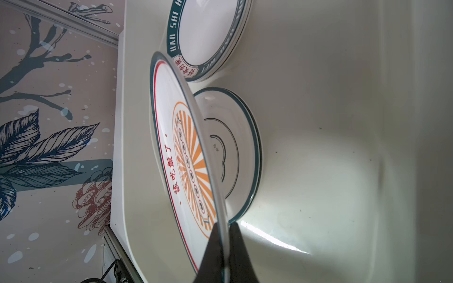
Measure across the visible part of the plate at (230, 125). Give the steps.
True span ≈ 13.6 cm
Edges: (219, 87), (250, 203)
Span in pixels = √((250 − 219)² + (203 − 87)²) = 120 px
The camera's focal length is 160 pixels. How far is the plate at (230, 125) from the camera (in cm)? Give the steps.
Depth = focal length × true span ÷ span in pixels = 160 × 13.6 ÷ 120 = 18.1 cm
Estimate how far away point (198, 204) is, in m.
0.146
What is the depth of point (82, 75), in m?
0.596
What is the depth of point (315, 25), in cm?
15.3
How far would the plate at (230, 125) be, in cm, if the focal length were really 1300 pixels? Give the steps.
Depth = focal length × true span ÷ span in pixels = 1300 × 13.6 ÷ 120 = 147.3 cm
